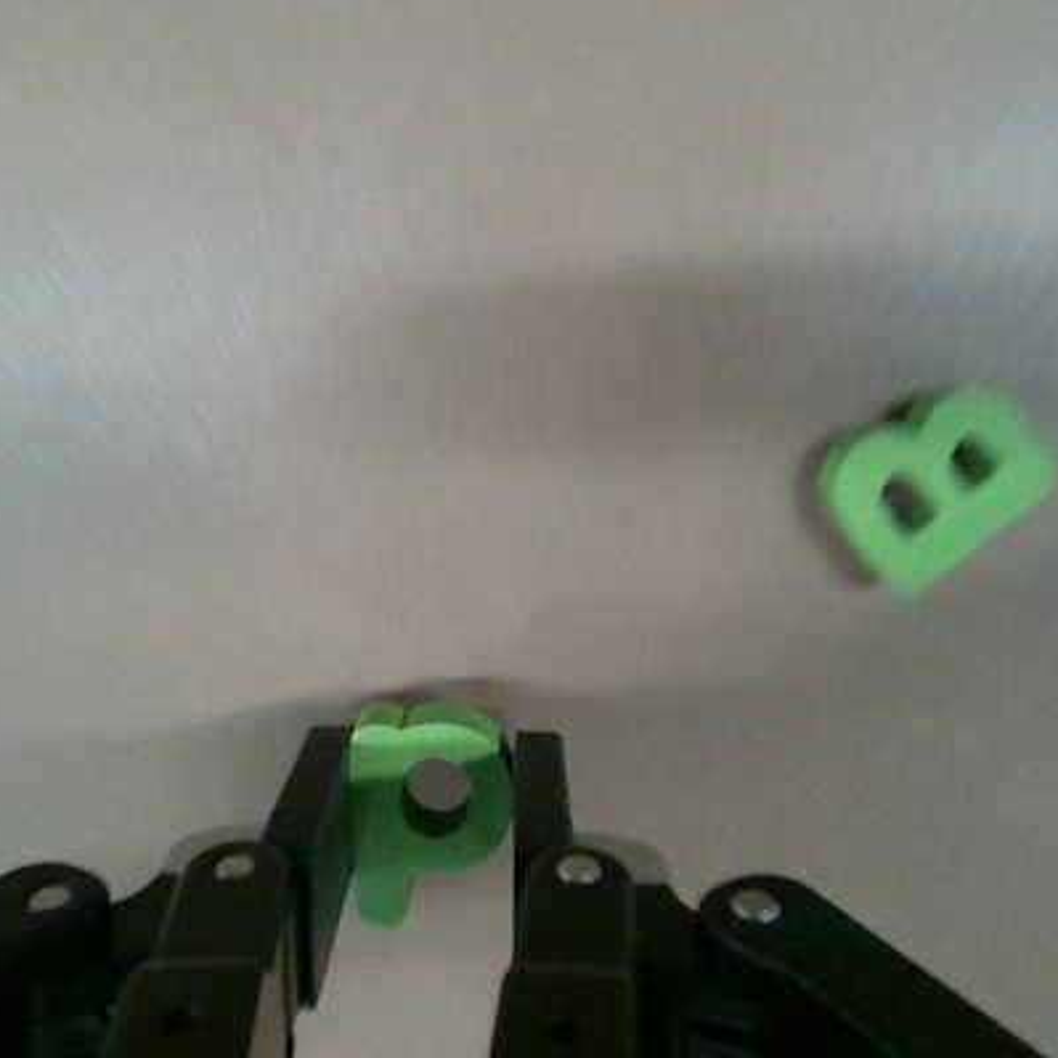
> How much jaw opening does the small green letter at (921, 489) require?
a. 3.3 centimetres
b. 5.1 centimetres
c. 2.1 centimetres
a
